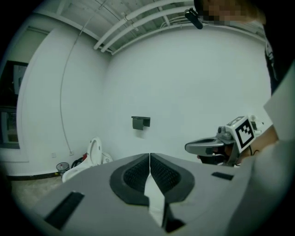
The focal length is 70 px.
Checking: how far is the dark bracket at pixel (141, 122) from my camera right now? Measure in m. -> 0.651 m.
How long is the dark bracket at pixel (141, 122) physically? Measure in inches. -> Best guess, 7.1 in.
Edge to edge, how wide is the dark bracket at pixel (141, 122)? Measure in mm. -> About 129 mm, judging by the image.
